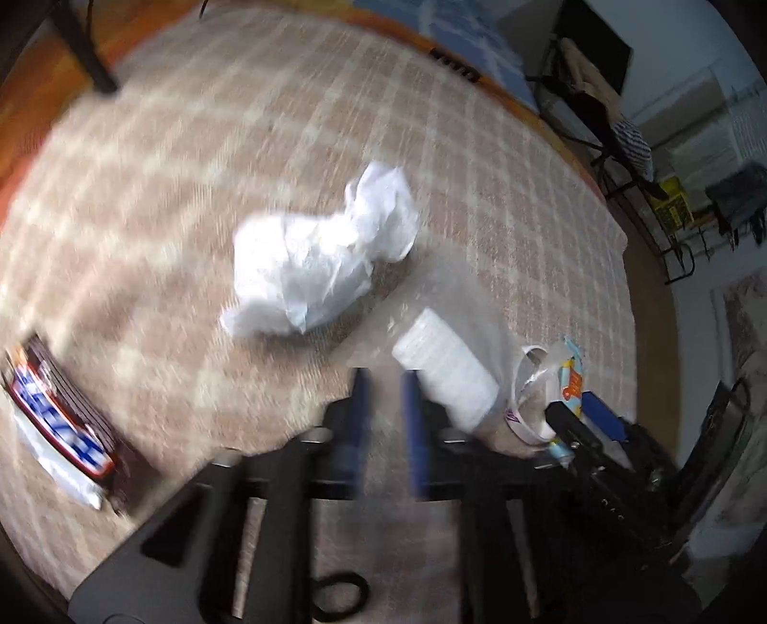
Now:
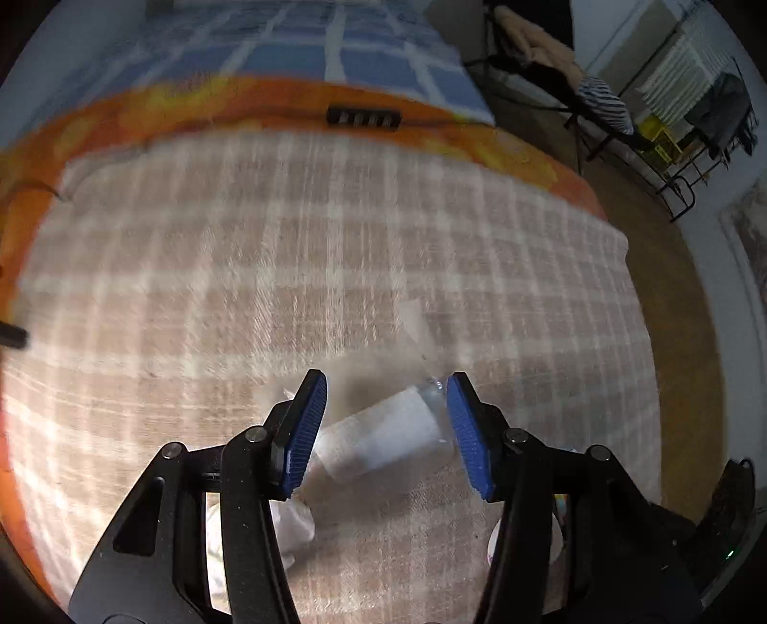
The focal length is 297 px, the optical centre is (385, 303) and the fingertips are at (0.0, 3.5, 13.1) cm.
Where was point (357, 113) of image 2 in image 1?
[451, 61]
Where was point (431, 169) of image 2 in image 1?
[497, 112]
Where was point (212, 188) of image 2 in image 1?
[349, 52]
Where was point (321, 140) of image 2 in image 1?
[429, 62]
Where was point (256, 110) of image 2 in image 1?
[379, 27]
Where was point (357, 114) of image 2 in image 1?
[451, 62]
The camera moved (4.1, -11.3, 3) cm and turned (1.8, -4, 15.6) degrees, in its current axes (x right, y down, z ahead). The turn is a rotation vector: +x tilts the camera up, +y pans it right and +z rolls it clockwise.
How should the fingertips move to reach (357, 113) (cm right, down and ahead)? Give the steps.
Same point in image 1: (451, 61)
Lens distortion: too large to triangulate
Depth by eye ≈ 21.5 cm
Right of the camera ≈ -2.4 cm
Down from the camera ≈ -16.3 cm
From the fingertips = (right, down, depth) - fingertips = (-2.4, -16.3, 21.5) - (0.0, 3.5, 13.1) = (-2.4, -19.8, 8.4) cm
Would the fingertips close on that exact spot? no
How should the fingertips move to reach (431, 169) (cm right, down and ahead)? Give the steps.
Same point in image 1: (497, 112)
Lens distortion: too large to triangulate
Depth by eye ≈ 21.8 cm
Right of the camera ≈ 3.7 cm
Down from the camera ≈ -10.7 cm
From the fingertips = (right, down, depth) - fingertips = (3.7, -10.7, 21.8) - (0.0, 3.5, 13.1) = (3.7, -14.2, 8.7) cm
Would the fingertips close on that exact spot? no
